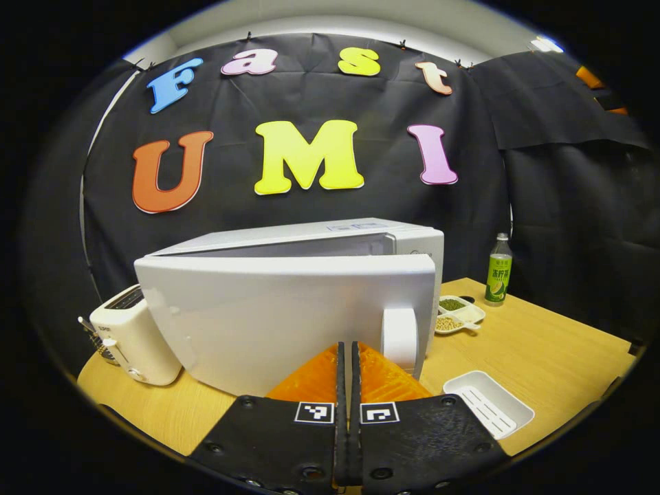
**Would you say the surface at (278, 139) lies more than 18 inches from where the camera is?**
Yes

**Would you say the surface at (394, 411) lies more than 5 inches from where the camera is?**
No

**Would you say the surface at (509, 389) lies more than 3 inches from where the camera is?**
Yes

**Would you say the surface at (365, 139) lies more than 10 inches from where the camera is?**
Yes

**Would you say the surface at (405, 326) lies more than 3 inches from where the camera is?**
Yes

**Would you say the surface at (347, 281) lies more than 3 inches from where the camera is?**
Yes

